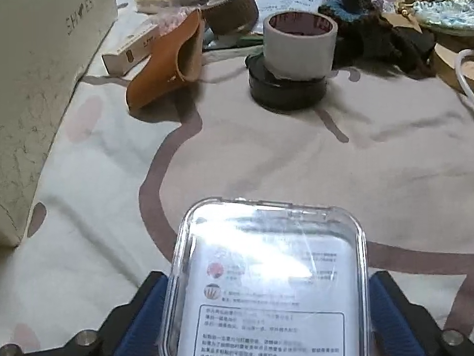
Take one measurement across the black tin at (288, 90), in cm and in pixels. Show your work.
True span ~ 4.3 cm
Endpoints: (248, 74), (317, 103)
Apparent span = sqrt((317 - 248)**2 + (103 - 74)**2) = 75 px
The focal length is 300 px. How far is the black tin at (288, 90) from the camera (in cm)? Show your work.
Distance from the camera = focal length * true span / apparent span = 300 * 4.3 / 75 = 17.2 cm
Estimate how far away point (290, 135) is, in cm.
15.6
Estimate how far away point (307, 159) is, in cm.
14.7
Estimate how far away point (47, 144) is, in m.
0.16
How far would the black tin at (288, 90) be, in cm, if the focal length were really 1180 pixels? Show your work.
Distance from the camera = focal length * true span / apparent span = 1180 * 4.3 / 75 = 67.7 cm
